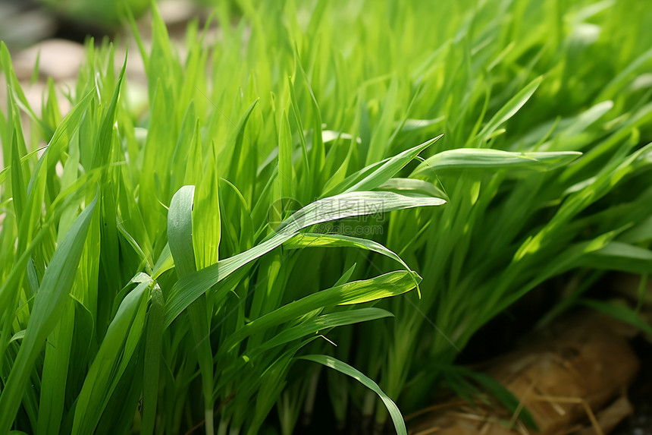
So how far away from us is the rock at pixel column 51, row 60 in this picture, in centimetres?

119.4 cm.

Can you estimate how far the curved grass blade at pixel column 285, row 233 is from the spot at pixel column 208, row 264, in centimetres?

3.8 cm.

camera distance: the spot at pixel column 105, row 31 less than the curved grass blade at pixel column 285, row 233? Return a boolean.

False

